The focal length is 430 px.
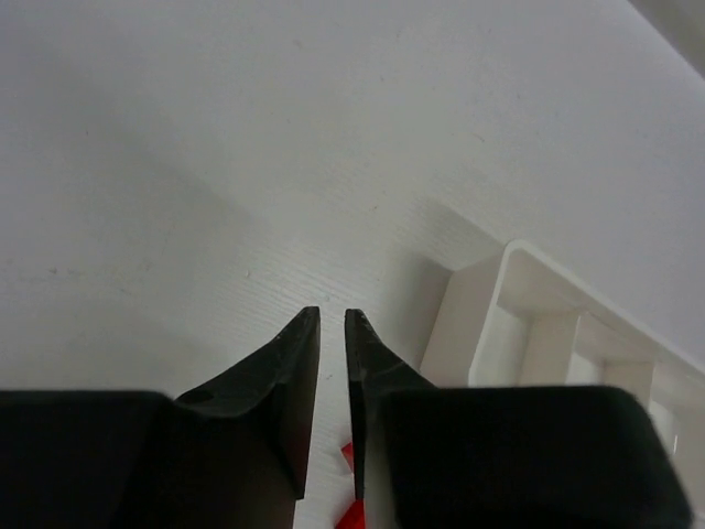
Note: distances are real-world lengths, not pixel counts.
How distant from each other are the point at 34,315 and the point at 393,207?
7.97 inches

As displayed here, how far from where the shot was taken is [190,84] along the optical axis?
238 millimetres

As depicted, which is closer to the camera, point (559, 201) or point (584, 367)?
point (584, 367)

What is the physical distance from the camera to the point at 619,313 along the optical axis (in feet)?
0.89

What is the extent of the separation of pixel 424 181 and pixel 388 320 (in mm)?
101

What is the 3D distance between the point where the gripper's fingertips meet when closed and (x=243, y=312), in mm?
99

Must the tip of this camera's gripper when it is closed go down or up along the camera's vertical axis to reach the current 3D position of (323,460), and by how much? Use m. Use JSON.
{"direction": "down", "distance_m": 0.089}

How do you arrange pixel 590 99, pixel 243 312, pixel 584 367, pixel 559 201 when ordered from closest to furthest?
pixel 243 312 < pixel 584 367 < pixel 559 201 < pixel 590 99

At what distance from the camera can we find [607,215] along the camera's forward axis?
381 millimetres

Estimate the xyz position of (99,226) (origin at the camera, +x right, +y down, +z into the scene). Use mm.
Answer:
(-125, -22, 208)

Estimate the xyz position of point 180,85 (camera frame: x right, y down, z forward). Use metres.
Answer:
(-0.097, -0.102, 0.236)

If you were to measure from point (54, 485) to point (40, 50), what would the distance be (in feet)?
0.84

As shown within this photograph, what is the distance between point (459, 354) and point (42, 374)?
0.20m

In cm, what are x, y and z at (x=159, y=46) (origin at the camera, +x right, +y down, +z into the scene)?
(-10.8, -12.3, 23.4)

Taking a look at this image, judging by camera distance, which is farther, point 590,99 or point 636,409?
point 590,99

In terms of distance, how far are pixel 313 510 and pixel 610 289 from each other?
0.985 feet

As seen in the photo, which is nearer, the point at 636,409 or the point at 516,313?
the point at 636,409

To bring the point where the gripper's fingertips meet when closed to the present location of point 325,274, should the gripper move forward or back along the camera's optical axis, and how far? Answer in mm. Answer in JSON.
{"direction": "forward", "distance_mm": 106}

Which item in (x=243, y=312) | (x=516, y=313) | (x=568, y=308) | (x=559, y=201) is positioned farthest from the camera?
(x=559, y=201)

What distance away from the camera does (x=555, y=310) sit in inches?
11.53

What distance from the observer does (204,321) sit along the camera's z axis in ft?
0.73

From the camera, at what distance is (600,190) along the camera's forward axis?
15.08 inches

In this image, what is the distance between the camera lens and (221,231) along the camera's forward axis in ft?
0.77

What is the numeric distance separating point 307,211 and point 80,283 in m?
0.12

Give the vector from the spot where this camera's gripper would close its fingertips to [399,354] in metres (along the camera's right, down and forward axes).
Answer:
(0.033, 0.036, 0.120)

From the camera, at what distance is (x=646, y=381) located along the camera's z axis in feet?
1.02

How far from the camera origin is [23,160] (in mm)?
199
